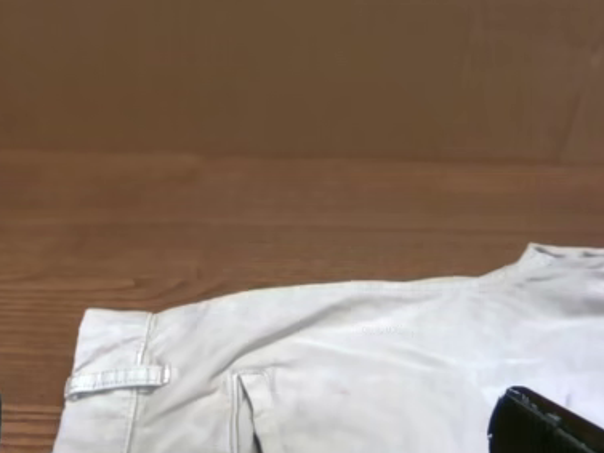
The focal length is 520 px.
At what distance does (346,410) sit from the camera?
0.888ft

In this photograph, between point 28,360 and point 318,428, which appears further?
point 28,360

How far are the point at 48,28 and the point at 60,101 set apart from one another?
0.260 ft

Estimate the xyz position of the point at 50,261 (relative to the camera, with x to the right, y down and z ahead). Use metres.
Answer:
(-0.200, 0.028, 0.396)

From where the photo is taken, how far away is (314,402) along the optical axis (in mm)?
272

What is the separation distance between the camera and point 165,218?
18.44 inches

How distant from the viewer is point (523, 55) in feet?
1.882

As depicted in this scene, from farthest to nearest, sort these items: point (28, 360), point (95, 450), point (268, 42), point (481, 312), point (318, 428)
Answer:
point (268, 42) → point (481, 312) → point (28, 360) → point (318, 428) → point (95, 450)

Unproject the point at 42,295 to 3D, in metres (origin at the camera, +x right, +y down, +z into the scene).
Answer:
(-0.189, 0.050, 0.361)

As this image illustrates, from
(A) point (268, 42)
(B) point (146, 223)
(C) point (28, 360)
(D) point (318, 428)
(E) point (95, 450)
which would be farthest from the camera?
(A) point (268, 42)

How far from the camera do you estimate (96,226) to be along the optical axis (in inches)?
17.66

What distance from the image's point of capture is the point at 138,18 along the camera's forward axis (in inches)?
20.29

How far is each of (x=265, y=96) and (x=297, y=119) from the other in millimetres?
45

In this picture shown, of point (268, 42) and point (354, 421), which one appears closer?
point (354, 421)

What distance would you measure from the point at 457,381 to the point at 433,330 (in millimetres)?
38

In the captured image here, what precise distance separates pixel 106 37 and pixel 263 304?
0.372 m

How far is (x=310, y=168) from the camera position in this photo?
581 mm

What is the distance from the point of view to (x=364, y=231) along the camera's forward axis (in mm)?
478

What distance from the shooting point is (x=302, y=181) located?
21.88 inches

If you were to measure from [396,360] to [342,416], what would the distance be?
0.054 metres

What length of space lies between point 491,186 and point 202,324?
39.8 centimetres

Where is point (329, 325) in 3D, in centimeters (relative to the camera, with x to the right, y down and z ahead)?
(1.5, 5.9, 31.6)
